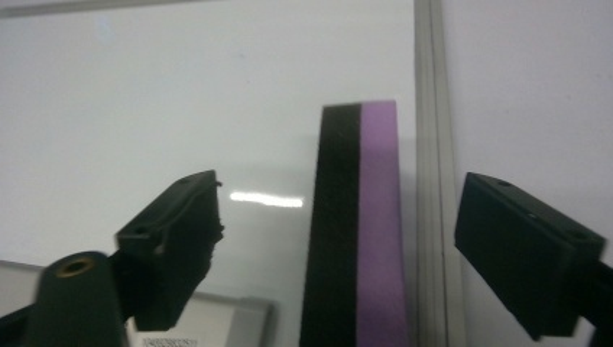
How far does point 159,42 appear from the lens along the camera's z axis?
25.3 cm

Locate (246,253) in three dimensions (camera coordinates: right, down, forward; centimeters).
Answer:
(-2.9, 3.9, 15.3)

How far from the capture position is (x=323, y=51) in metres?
0.214

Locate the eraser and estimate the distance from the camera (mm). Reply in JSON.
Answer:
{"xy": [359, 223], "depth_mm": 98}

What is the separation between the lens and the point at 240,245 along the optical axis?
0.511 feet

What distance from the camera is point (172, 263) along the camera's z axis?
6.8cm

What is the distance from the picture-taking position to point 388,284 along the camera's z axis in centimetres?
8.8

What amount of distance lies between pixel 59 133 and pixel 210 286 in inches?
6.65

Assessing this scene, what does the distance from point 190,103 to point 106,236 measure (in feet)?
0.316

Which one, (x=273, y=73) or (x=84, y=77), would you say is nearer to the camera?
(x=273, y=73)

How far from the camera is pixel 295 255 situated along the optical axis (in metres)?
0.148

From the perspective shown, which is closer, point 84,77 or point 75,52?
point 84,77

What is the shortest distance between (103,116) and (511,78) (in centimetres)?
26.8

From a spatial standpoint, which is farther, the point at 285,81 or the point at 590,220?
the point at 285,81

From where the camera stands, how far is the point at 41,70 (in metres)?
0.266

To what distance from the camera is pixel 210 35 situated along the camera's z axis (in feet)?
0.802

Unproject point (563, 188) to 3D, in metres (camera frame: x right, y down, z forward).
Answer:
(0.121, 0.007, 0.147)
